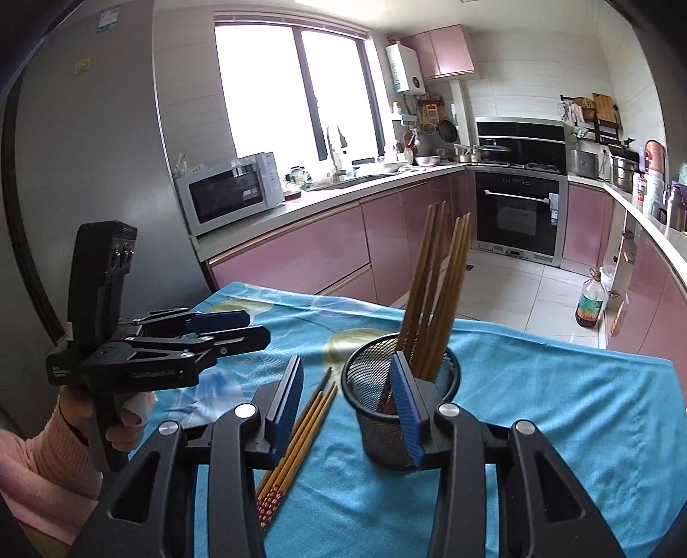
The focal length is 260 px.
What is the distance between the camera and the surface at (442, 144)?
Answer:
232.4 cm
Out of the surface at (345, 205) and the surface at (463, 169), which one is the farther away?
Answer:
the surface at (463, 169)
Please determine whether the surface at (346, 390) is closer to the camera than the surface at (501, 236). Return a boolean.
Answer:
true
What is the distance between the camera and the surface at (141, 182)?
Answer:
47.1 cm
Depth to the surface at (230, 268), please.
Answer:
82.1 cm
How far is the surface at (501, 236) located from the surface at (442, 144)?
Answer:
118.5 cm
How far does the surface at (230, 268) sit from the surface at (463, 169)?
Answer:
200.4 cm
